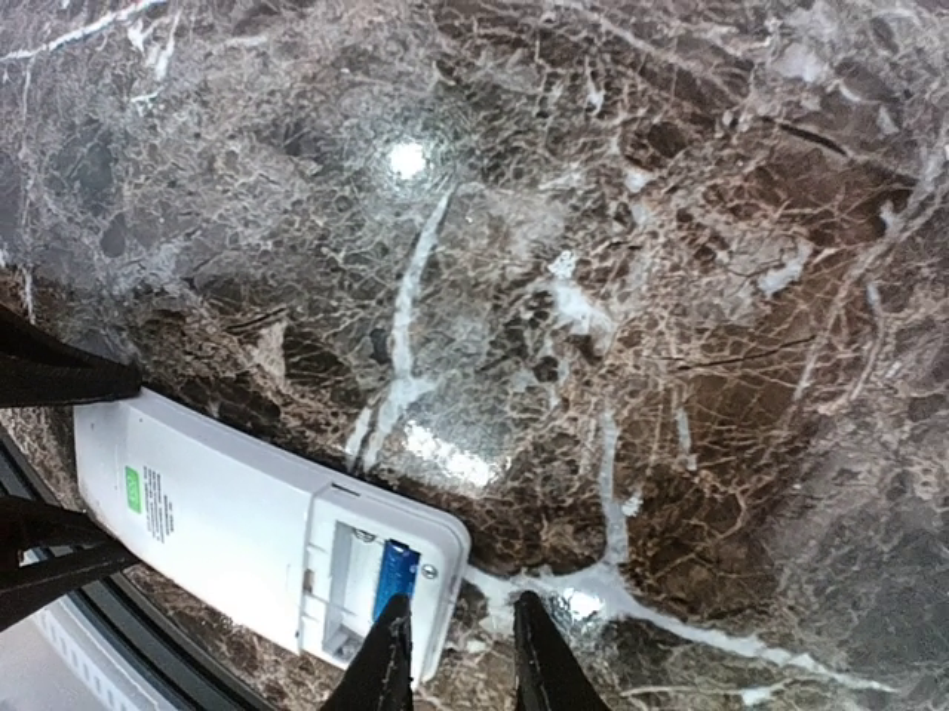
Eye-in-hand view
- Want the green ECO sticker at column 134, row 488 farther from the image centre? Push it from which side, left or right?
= right
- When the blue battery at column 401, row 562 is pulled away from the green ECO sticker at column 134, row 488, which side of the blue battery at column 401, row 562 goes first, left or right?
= right
